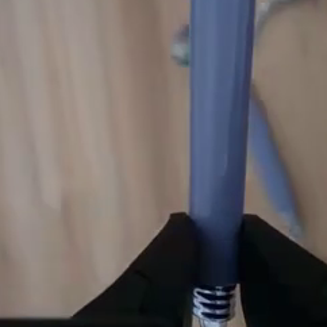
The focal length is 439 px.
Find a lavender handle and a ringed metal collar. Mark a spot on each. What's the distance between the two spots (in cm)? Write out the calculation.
Lavender handle: at (221, 65), depth ≈ 9.3 cm
Ringed metal collar: at (215, 304), depth ≈ 9.8 cm
Difference across the image ≈ 5.3 cm
Depth difference = 9.8 - 9.3 = 0.5 cm
Straight-line distance = √(difference across the image² + depth difference²) = √(5.3² + 0.5²) = 5.3 cm
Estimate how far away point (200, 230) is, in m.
0.097
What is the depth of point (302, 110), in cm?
24.2
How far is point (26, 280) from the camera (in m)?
0.387
